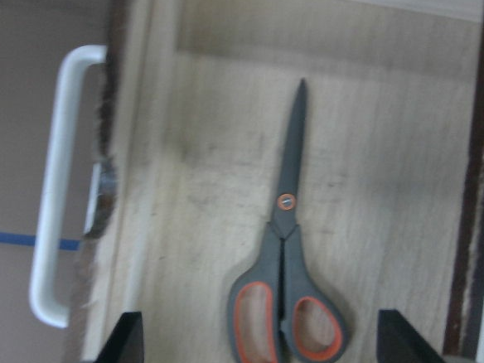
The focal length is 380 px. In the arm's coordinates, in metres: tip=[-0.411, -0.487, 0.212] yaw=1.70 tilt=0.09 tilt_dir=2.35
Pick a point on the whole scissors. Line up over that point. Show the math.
Whole scissors: at (278, 282)
Spot straight below the gripper: (235, 259)
Offset right in the image ≈ 0.027 m
Offset up in the image ≈ -0.013 m
Image right, in the arm's axes = (cos(yaw), sin(yaw)) = (cos(1.70), sin(1.70)) = (-0.129, 0.992)
Image up, in the arm's axes = (-sin(yaw), cos(yaw)) = (-0.992, -0.129)
Move = offset right · image right + offset up · image up = 0.027 · (-0.129, 0.992) + (-0.013) · (-0.992, -0.129) = (0.009, 0.028) m
Target = tip + move = (-0.411, -0.487) + (0.009, 0.028) = (-0.402, -0.459) m
Length of the move = √(0.009² + 0.028²) = 0.029 m
Lined up to begin with (within 0.02 m)? 0.029 ≥ 0.02, so no
